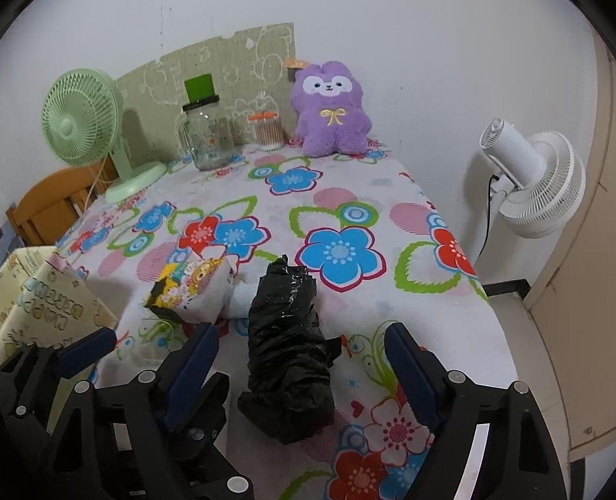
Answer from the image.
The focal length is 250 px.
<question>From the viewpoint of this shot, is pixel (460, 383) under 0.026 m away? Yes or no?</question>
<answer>no</answer>
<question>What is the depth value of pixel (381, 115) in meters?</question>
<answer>roughly 0.492 m</answer>
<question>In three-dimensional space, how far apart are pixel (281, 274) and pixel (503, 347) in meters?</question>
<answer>roughly 0.173 m</answer>
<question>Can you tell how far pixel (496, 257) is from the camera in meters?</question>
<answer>roughly 0.787 m</answer>
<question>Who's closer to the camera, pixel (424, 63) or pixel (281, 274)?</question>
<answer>pixel (281, 274)</answer>
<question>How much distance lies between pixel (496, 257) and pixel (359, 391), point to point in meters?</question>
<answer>roughly 0.980 m</answer>
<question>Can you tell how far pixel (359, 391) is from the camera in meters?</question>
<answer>roughly 0.130 m</answer>
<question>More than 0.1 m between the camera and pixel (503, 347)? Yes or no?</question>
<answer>yes</answer>
